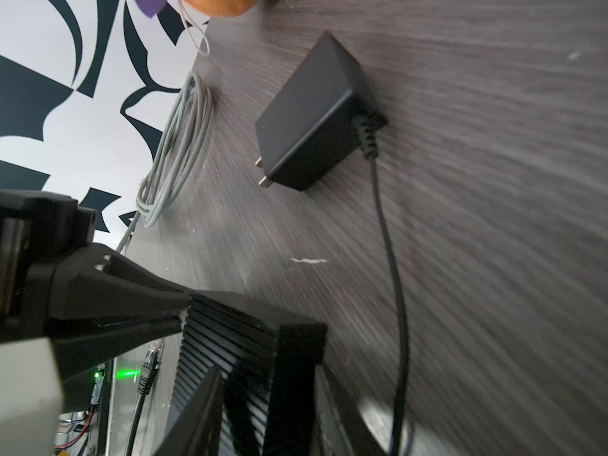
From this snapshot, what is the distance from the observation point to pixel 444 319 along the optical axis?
7.8 centimetres

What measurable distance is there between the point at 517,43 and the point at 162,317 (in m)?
0.180

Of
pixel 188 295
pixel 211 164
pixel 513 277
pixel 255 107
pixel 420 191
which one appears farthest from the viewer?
pixel 211 164

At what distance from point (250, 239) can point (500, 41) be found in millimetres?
132

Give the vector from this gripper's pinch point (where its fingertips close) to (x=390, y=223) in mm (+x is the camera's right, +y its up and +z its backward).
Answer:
(44, 53, -3)

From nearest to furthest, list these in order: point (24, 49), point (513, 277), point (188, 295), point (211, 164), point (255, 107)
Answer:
point (513, 277)
point (188, 295)
point (255, 107)
point (211, 164)
point (24, 49)

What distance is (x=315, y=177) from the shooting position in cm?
12.4

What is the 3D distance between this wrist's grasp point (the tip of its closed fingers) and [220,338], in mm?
23

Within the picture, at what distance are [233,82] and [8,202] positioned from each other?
0.206 m

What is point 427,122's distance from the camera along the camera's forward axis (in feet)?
0.312

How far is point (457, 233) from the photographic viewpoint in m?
0.081

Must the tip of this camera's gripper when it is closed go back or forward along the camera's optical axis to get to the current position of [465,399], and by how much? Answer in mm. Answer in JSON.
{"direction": "back", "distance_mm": 22}

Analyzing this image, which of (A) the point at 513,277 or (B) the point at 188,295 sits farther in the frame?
(B) the point at 188,295

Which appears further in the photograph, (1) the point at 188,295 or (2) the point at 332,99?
(1) the point at 188,295

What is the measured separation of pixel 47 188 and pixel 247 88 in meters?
0.518

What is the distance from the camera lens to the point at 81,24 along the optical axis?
1.187 feet

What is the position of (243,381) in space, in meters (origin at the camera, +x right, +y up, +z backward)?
(-0.021, -0.050, -0.087)

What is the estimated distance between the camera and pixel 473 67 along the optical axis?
0.089 meters

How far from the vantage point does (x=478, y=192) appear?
0.079 meters

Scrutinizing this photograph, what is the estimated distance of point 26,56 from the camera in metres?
0.346

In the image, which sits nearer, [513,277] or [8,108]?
[513,277]

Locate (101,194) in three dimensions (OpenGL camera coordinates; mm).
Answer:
(-441, 68, -501)

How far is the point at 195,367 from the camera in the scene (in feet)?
0.352

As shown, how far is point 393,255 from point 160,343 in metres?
0.241

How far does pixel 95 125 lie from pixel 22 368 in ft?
1.793

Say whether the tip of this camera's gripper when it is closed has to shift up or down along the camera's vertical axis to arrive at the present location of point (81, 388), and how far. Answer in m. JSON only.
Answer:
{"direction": "down", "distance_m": 0.171}

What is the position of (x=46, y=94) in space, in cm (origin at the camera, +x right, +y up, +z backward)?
(-43.9, 21.4, -38.0)
